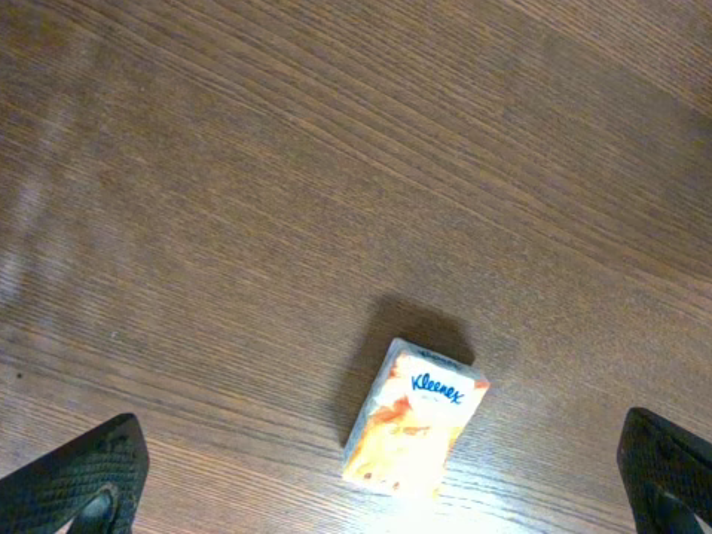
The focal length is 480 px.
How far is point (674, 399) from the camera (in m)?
0.294
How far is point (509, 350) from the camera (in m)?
0.274
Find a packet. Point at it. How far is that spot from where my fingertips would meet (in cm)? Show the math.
Where the fingertips would meet: at (382, 437), depth ~ 9.5 cm
Packet: at (430, 390), depth ~ 23.7 cm
Ahead = object depth - fingertip depth = 23.7 - 9.5 = 14.2 cm
Right of the fingertips ~ 2.2 cm
Down from the fingertips ~ 2.7 cm
Distance = sqrt(ahead**2 + right**2 + down**2) = sqrt(14.2**2 + 2.2**2 + 2.7**2) = 14.6 cm
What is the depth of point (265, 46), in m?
0.233
